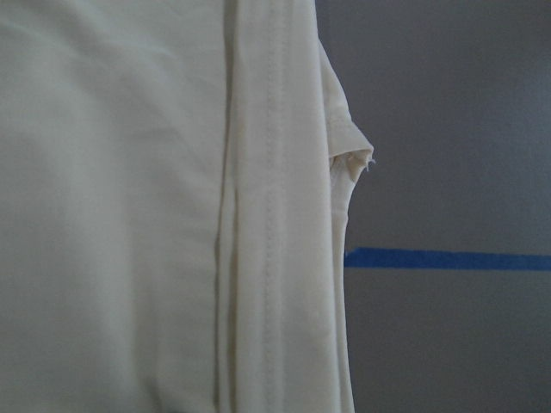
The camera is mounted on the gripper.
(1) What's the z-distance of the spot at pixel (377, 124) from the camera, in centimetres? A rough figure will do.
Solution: 22
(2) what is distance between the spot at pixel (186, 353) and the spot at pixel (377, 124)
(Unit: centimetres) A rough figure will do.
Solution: 15
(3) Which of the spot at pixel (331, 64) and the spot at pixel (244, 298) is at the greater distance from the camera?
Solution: spot at pixel (331, 64)
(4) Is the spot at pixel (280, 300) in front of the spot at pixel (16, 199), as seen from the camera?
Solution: No.
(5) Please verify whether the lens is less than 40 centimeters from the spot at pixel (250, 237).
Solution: Yes.
